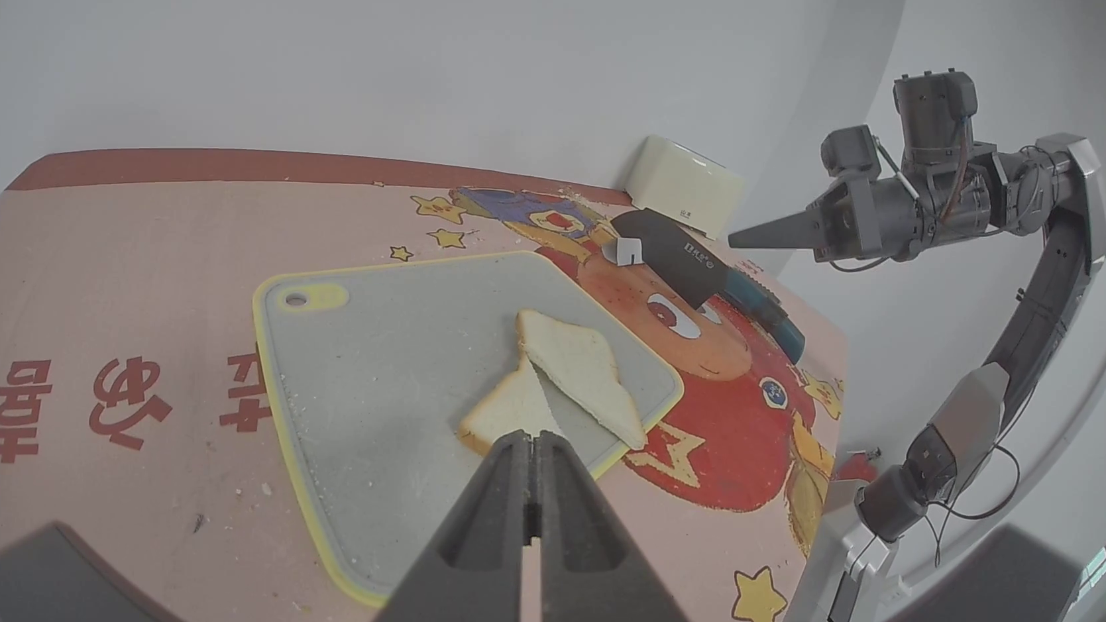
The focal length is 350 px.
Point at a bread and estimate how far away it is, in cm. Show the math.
Position in the image: (576, 356)
Edge pixels: (526, 309), (640, 419)
Size in the image = sqrt((640 - 526)^2 + (419 - 309)^2) = 158 px
Actual size ≈ 10.4 cm
Depth = focal length * actual size / size in the image = 350 * 10.4 / 158 = 23.0 cm
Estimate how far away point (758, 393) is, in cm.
28.0
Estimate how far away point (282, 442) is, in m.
0.121
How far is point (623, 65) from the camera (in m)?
0.611
